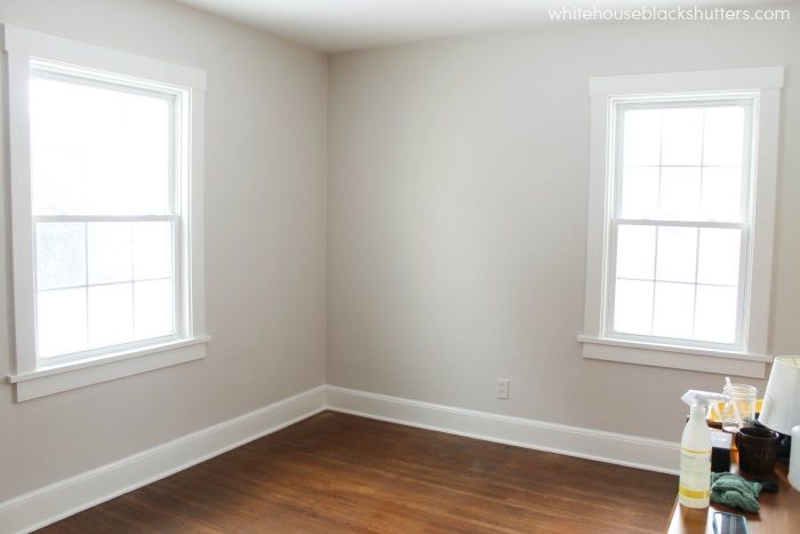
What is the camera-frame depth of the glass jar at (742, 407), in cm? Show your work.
Edges: (734, 383), (734, 432)
True span across the view ≈ 17.1 cm
Apparent span = 432 - 383 = 49 px
Focal length ≈ 660 px
Distance = focal length * true span / apparent span = 660 * 17.1 / 49 = 230.3 cm
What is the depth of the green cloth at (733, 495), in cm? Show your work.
Edges: (710, 484), (758, 498)
True span across the view ≈ 13.7 cm
Apparent span = sqrt((758 - 710)^2 + (498 - 484)^2) = 50 px
Distance = focal length * true span / apparent span = 660 * 13.7 / 50 = 180.8 cm
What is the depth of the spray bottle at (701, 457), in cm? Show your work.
Edges: (703, 391), (688, 507)
True span across the view ≈ 31.4 cm
Apparent span = sqrt((703 - 688)^2 + (507 - 391)^2) = 117 px
Distance = focal length * true span / apparent span = 660 * 31.4 / 117 = 177.1 cm
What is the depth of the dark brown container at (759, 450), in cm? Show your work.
Edges: (754, 425), (754, 476)
True span across the view ≈ 15.3 cm
Apparent span = 476 - 425 = 51 px
Distance = focal length * true span / apparent span = 660 * 15.3 / 51 = 198.0 cm
